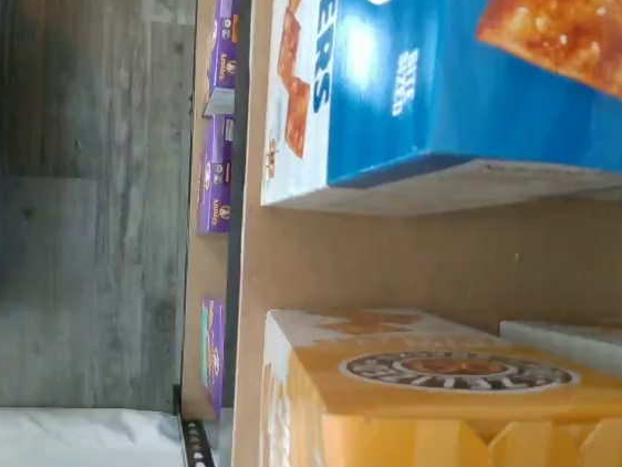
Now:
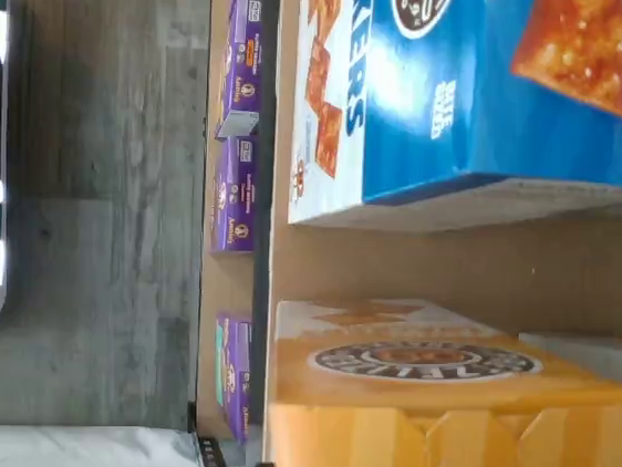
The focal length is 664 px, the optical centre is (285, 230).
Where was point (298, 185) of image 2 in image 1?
[269, 165]
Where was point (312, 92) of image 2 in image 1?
[283, 66]
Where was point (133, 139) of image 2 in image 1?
[118, 117]
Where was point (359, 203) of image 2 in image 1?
[324, 185]
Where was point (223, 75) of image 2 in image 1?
[208, 51]
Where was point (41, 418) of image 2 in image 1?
[25, 400]
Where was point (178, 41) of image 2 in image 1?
[164, 15]
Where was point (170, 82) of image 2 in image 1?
[156, 58]
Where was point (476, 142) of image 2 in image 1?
[437, 118]
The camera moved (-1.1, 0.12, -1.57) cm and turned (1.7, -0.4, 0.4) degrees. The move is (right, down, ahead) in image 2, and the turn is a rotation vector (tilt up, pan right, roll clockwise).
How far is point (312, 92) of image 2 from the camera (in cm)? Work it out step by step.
In image 1: (283, 66)
Lens distortion: small
Without the rotation = (283, 66) rotated by (-1.7, 0.4, -0.4) degrees = (287, 87)
Parallax in x = 287 − 312 = -25 px
Pixels from centre = 287 − 285 = 2 px
Depth = (focal length × move right − pixels from centre × move ahead) / parallax = (664 × (-1.1) − 2 × (-1.57)) / (-25) = (-730.4 − (-3.14)) / (-25) = -727.26 / (-25) = 29.1 cm
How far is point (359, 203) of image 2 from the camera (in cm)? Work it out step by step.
In image 1: (324, 185)
Lens distortion: small
Without the rotation = (324, 185) rotated by (-1.7, 0.4, -0.4) degrees = (328, 204)
Parallax in x = 328 − 359 = -31 px
Pixels from centre = 328 − 285 = 43 px
Depth = (focal length × move right − pixels from centre × move ahead) / parallax = (664 × (-1.1) − 43 × (-1.57)) / (-31) = (-730.4 − (-67.51)) / (-31) = -662.89 / (-31) = 21.4 cm
